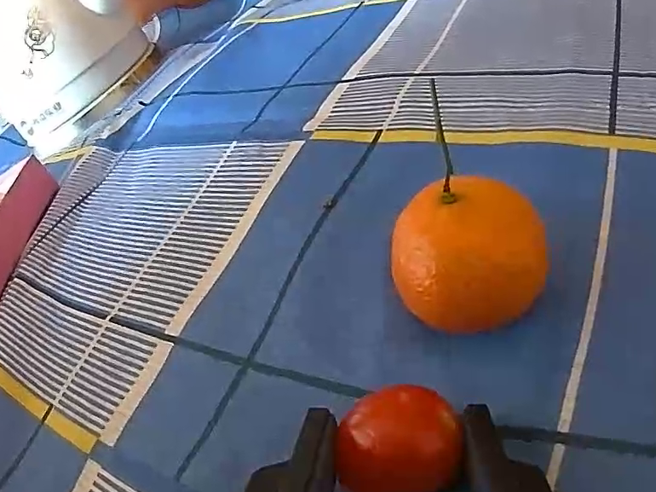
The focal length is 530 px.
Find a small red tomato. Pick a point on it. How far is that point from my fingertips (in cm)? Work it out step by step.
Where the fingertips would meet: pixel (403, 427), depth ≈ 12.9 cm
Small red tomato: pixel (399, 441), depth ≈ 10.2 cm
Forward = object depth − fingertip depth = 10.2 − 12.9 = -2.7 cm
Right of the fingertips ≈ -0.1 cm
Down from the fingertips ≈ -0.5 cm
Straight-line distance = √(forward² + right² + down²) = √((-2.7)² + (-0.1)² + (-0.5)²) = 2.7 cm
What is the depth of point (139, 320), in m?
0.18
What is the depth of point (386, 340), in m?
0.15
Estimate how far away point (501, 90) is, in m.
0.21
